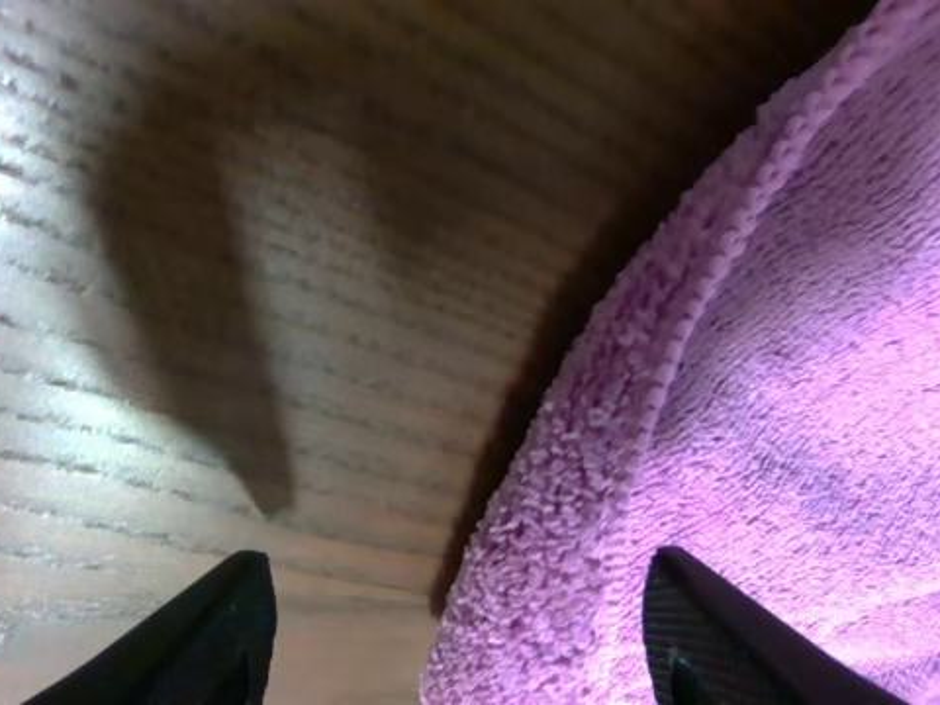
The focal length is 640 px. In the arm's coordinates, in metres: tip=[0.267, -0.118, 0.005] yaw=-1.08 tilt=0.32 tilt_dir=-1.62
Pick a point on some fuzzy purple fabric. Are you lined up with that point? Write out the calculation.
Fuzzy purple fabric: pixel (801, 423)
Going straight down, the gripper lands at: (414, 492)
Error right in the picture ≈ 0.071 m
Error up in the picture ≈ 0.006 m
Picture right, in the arm's axes = (cos(yaw), sin(yaw)) = (cos(-1.08), sin(-1.08)) = (0.471, -0.882)
Picture up, in the arm's axes = (-sin(yaw), cos(yaw)) = (0.882, 0.471)
Move = error right × picture right + error up × picture up = 0.071 × (0.471, -0.882) + 0.006 × (0.882, 0.471) = (0.039, -0.060) m
New position = tip + move = (0.267, -0.118) + (0.039, -0.060) = (0.306, -0.178) m
Distance to move = √(0.039² + (-0.060)²) = 0.072 m
Lined up (within 0.02 m)? 0.072 ≥ 0.02, so no
